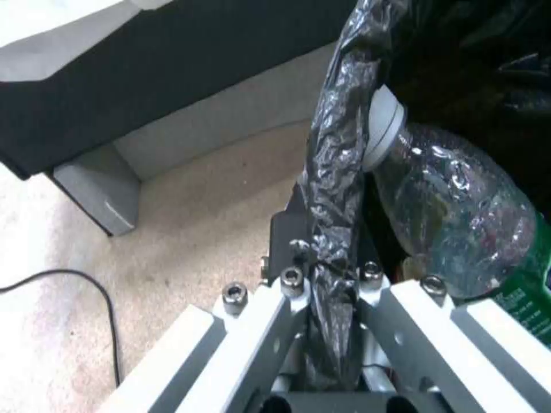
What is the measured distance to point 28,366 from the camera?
0.52 meters

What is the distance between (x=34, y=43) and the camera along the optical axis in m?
0.29

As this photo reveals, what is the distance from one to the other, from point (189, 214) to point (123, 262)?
153 mm

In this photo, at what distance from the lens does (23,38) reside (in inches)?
11.12

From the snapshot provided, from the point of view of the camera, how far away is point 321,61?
57.4 centimetres

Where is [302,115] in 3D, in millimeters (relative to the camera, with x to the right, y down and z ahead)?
(65, -166, 651)

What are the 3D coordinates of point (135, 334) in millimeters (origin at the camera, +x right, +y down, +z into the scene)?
(-247, 165, 494)

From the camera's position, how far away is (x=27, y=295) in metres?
0.60

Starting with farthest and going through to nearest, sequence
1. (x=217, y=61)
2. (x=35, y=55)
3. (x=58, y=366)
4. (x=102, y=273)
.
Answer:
(x=102, y=273)
(x=58, y=366)
(x=217, y=61)
(x=35, y=55)

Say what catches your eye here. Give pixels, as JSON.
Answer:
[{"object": "clear bottle", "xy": [453, 224]}]

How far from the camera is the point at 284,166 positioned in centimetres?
59.8

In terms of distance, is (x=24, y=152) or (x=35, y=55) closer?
(x=35, y=55)

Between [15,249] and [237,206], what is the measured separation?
58.4 centimetres

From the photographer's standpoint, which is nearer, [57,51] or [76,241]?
[57,51]

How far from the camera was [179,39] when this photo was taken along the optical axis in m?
0.37

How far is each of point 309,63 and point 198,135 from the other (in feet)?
0.91

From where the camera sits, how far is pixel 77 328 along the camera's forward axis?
1.740ft

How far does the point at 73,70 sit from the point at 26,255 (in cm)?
50.9
